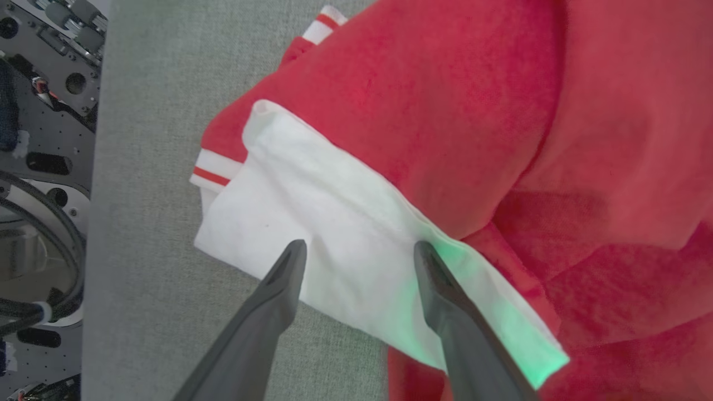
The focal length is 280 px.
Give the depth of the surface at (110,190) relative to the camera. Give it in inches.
5.7 in
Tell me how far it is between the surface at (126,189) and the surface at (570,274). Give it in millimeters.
207 mm
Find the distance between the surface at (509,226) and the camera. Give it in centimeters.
9.2 cm
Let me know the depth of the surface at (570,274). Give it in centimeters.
10.1 cm
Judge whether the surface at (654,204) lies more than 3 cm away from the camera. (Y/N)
Y
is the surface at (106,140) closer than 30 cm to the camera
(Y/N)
Y
